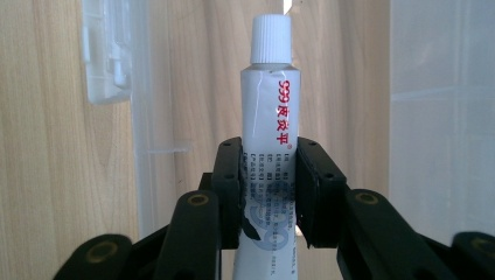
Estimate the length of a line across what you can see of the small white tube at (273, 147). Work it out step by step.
Real span ≈ 1.9 cm
Edges: (243, 147), (296, 148)
Apparent span = √((296 - 243)² + (148 - 147)²) = 53 px
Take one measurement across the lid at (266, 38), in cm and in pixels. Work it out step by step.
Real span ≈ 1.4 cm
Edges: (252, 38), (291, 38)
Apparent span = 291 - 252 = 39 px
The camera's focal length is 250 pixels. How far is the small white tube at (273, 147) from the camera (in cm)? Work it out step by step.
Distance from the camera = focal length · real span / apparent span = 250 · 1.9 / 53 = 9.0 cm
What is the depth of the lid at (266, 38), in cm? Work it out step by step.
Distance from the camera = focal length · real span / apparent span = 250 · 1.4 / 39 = 9.0 cm
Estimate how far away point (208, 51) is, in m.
0.21
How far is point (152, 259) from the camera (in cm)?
6.5
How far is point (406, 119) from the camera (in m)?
0.25
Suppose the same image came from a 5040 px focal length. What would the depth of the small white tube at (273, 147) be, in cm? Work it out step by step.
Distance from the camera = focal length · real span / apparent span = 5040 · 1.9 / 53 = 180.7 cm
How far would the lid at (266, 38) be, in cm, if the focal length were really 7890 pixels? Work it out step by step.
Distance from the camera = focal length · real span / apparent span = 7890 · 1.4 / 39 = 283.2 cm
